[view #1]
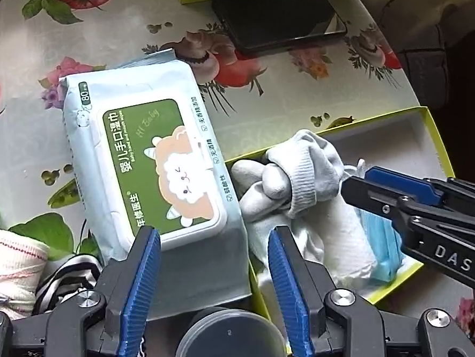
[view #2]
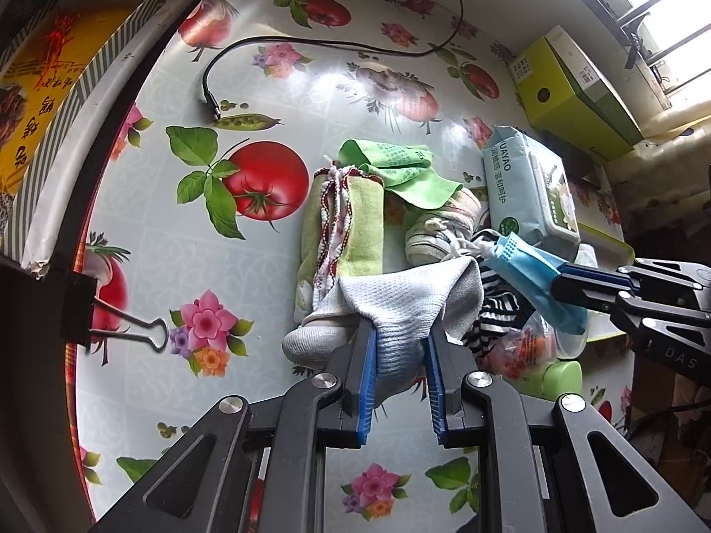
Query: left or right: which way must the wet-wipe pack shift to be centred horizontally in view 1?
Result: right
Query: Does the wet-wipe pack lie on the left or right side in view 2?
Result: right
